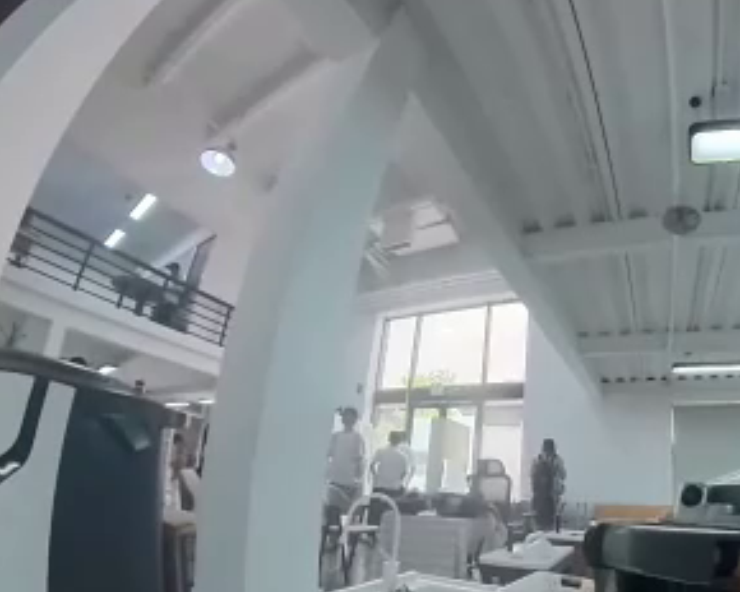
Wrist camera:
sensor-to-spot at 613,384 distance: 4.50 m
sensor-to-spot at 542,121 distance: 1.73 m
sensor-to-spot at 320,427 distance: 0.91 m
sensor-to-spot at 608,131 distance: 1.63 m
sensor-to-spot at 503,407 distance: 5.08 m
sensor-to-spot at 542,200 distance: 2.18 m
